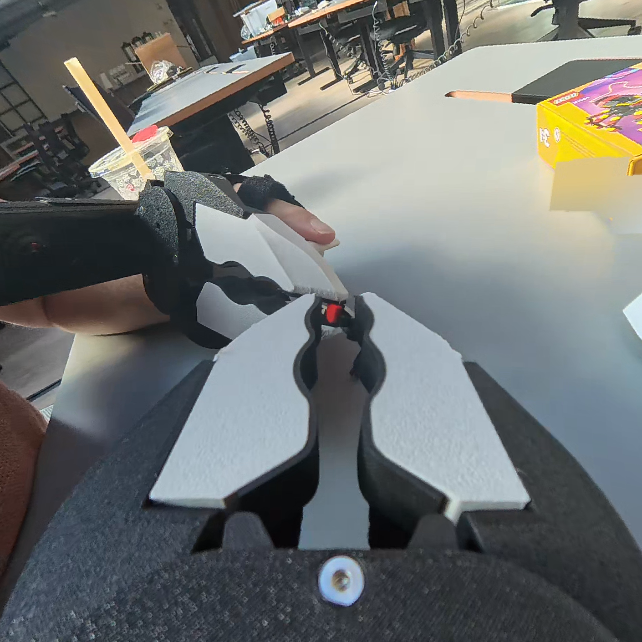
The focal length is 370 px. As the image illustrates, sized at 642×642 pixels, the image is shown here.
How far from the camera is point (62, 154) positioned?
5.191 metres

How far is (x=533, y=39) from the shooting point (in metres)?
2.944

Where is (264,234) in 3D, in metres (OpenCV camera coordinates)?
(-0.023, -0.037, 0.160)

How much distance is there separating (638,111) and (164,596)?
33.7 centimetres

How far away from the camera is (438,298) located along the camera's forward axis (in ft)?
0.818

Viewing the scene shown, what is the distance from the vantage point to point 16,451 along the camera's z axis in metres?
0.279

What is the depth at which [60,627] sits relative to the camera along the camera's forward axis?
49 millimetres

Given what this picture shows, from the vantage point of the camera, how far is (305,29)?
420.1cm

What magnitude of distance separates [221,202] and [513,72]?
1.783 feet

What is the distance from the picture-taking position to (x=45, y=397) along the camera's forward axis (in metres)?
1.854

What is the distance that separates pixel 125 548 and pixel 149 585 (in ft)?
0.034

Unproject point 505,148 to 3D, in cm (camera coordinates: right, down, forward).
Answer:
(18.7, -17.2, 36.0)

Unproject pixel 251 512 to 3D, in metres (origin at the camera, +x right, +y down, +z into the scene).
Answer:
(-0.012, 0.034, 0.065)

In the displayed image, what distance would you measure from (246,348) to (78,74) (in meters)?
0.413

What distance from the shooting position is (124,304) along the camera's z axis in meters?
0.350

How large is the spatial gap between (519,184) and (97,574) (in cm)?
35.9

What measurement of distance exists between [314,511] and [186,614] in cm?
14.5

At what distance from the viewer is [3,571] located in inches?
9.04
